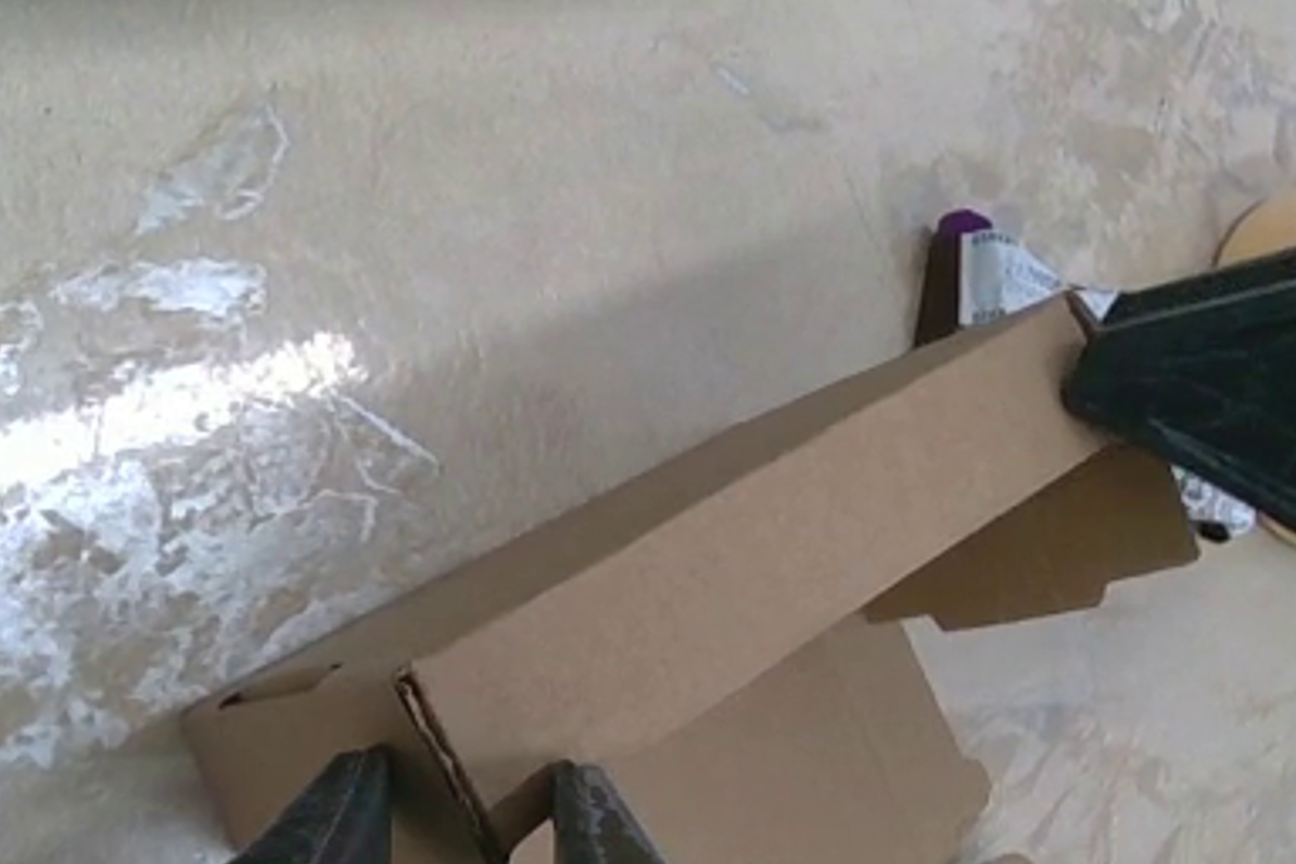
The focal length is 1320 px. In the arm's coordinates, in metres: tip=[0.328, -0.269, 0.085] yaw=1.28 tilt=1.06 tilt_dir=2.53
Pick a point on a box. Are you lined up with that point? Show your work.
Box: at (696, 636)
Where the gripper would land if lowered straight down: (468, 788)
Offset right in the picture ≈ 0.027 m
Offset up in the picture ≈ 0.018 m
Picture right, in the arm's axes = (cos(yaw), sin(yaw)) = (cos(1.28), sin(1.28)) = (0.287, 0.958)
Picture up, in the arm's axes = (-sin(yaw), cos(yaw)) = (-0.958, 0.287)
Move = offset right * picture right + offset up * picture up = 0.027 * (0.287, 0.958) + 0.018 * (-0.958, 0.287) = (-0.009, 0.031) m
Goal = tip + move = (0.328, -0.269) + (-0.009, 0.031) = (0.319, -0.238) m
Distance to move = sqrt((-0.009)^2 + 0.031^2) = 0.032 m
Lined up (within 0.02 m)? 0.032 >= 0.02, so no
